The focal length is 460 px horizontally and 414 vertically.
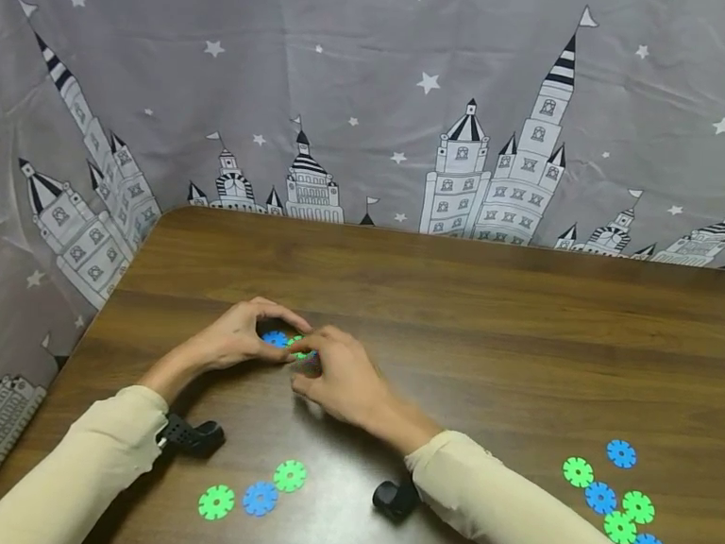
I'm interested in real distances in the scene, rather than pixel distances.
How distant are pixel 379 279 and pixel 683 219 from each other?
420mm

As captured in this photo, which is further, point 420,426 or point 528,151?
point 528,151

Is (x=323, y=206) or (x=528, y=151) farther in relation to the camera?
(x=323, y=206)

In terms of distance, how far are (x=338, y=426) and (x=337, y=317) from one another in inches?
5.98

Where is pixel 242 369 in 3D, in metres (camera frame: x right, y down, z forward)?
(-0.139, 0.126, 0.551)

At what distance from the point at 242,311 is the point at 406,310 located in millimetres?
210

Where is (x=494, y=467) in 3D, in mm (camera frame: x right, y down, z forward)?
(108, 178, 367)

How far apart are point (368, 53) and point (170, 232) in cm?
38.2

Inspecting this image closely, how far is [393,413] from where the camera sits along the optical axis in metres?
0.405

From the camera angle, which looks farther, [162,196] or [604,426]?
[162,196]

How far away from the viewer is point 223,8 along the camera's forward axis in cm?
47.8

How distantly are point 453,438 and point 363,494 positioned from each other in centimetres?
15.0

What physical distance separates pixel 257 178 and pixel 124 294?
9.52 inches

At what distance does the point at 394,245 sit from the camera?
2.252ft

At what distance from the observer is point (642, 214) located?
1.927ft

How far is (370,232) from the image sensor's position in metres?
0.702

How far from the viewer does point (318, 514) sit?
1.501 feet

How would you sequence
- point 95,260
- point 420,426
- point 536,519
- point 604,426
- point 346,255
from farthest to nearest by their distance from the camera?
point 346,255 > point 95,260 > point 604,426 > point 420,426 > point 536,519

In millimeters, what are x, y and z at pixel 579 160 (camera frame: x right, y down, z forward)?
(278, -160, 558)

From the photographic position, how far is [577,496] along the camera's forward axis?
18.31 inches

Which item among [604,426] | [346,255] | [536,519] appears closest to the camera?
[536,519]

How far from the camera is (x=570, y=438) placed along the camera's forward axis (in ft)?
1.641

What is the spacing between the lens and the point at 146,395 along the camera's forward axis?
433 millimetres
